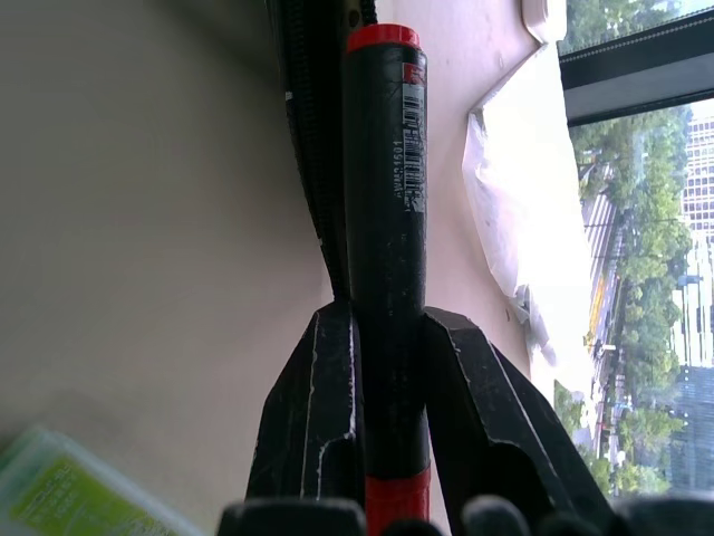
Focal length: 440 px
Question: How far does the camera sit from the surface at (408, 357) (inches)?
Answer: Approx. 3.5 inches.

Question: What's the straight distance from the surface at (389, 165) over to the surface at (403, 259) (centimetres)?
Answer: Approx. 1.9 centimetres.

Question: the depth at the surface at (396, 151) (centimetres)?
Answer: Approx. 8.9 centimetres.

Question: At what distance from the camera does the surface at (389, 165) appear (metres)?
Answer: Approx. 0.089 metres.

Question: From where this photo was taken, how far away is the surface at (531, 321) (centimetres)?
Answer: Approx. 39.8 centimetres.

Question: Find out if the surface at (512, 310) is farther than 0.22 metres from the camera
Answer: Yes.

